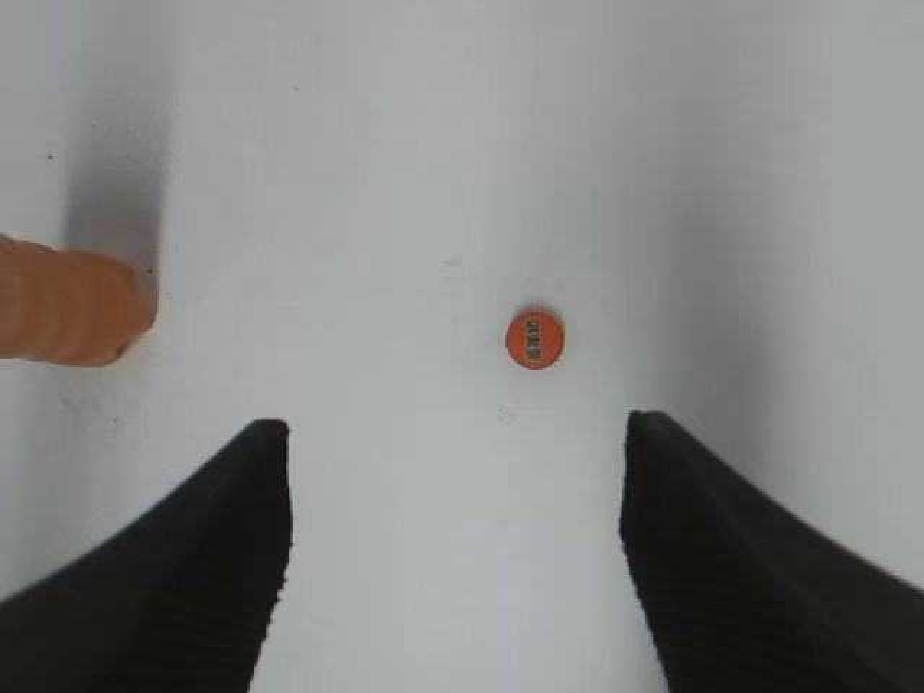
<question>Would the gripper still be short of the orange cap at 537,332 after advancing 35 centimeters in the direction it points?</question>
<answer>No</answer>
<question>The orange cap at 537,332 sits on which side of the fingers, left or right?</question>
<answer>Right</answer>
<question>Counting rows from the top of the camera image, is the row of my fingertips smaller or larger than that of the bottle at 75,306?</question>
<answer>Larger</answer>
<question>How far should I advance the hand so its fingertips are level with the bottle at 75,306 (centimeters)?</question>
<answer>23 centimeters</answer>
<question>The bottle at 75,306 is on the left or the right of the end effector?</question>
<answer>Left</answer>
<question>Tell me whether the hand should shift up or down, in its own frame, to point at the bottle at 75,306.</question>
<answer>Down</answer>
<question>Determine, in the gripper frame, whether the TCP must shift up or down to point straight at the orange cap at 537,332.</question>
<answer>Down</answer>
